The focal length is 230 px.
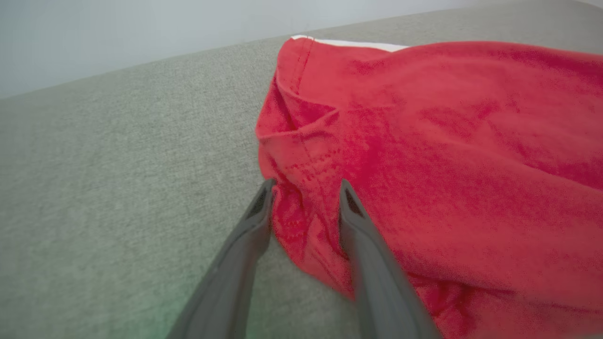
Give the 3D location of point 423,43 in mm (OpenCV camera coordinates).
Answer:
(102, -115, 187)

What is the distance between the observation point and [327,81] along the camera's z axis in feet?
0.512

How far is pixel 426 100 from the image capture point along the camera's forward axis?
0.133m

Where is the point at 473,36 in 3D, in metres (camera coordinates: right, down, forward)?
(0.152, -0.126, 0.194)

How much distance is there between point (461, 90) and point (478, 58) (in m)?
0.046

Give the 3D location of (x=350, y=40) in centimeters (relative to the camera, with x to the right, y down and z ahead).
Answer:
(4.0, -11.6, 18.7)

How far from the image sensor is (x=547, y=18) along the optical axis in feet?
0.760

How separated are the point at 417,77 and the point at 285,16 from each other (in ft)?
0.494

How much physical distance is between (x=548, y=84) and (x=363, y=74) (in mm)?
122

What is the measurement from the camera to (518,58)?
154mm

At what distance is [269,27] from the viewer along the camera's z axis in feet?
0.727

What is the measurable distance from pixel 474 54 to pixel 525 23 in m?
0.142

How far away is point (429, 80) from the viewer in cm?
14.5

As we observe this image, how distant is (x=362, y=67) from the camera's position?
0.161 meters

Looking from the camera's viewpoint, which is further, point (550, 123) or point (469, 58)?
point (469, 58)

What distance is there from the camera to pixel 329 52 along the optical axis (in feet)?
0.562

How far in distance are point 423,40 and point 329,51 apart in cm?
8.8

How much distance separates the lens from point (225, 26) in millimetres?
214

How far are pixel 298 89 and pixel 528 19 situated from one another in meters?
0.280
